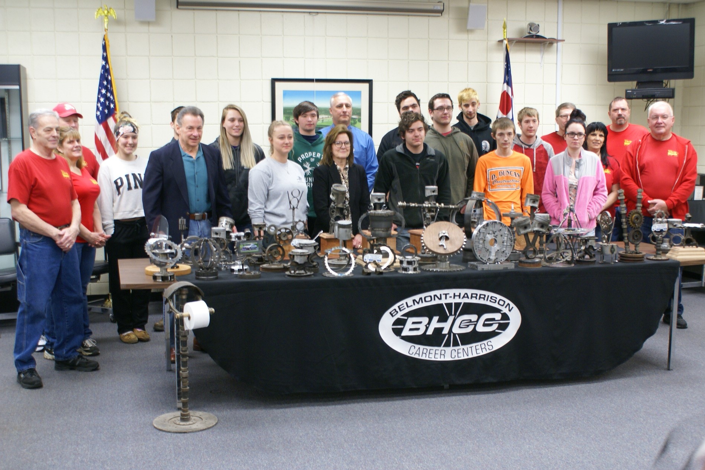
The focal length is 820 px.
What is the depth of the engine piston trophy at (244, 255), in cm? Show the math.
Endpoints: (248, 231), (247, 279)
Actual size: about 27.8 cm
Size in pixels = sqrt((248 - 247)^2 + (279 - 231)^2) = 48 px
Depth = focal length * actual size / size in pixels = 820 * 27.8 / 48 = 474.9 cm
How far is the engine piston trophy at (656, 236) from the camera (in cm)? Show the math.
Endpoints: (657, 210), (657, 260)
Actual size: about 32.5 cm
Size in pixels = 260 - 210 = 50 px
Depth = focal length * actual size / size in pixels = 820 * 32.5 / 50 = 533.0 cm
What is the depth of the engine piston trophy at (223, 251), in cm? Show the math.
Endpoints: (219, 226), (224, 269)
Actual size: about 27.5 cm
Size in pixels = sqrt((224 - 219)^2 + (269 - 226)^2) = 43 px
Depth = focal length * actual size / size in pixels = 820 * 27.5 / 43 = 524.4 cm
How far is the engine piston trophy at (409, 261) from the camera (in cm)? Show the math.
Endpoints: (409, 243), (409, 273)
Actual size: about 18.1 cm
Size in pixels = 273 - 243 = 30 px
Depth = focal length * actual size / size in pixels = 820 * 18.1 / 30 = 494.7 cm
